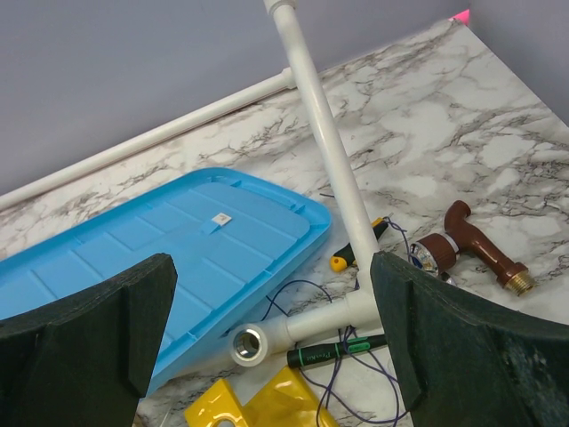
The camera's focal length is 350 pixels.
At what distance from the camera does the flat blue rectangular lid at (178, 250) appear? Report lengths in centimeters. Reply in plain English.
The depth is 37.5cm.
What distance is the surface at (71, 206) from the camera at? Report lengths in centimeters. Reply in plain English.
That's 62.2cm.
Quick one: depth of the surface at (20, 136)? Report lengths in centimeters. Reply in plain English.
That's 59.9cm.
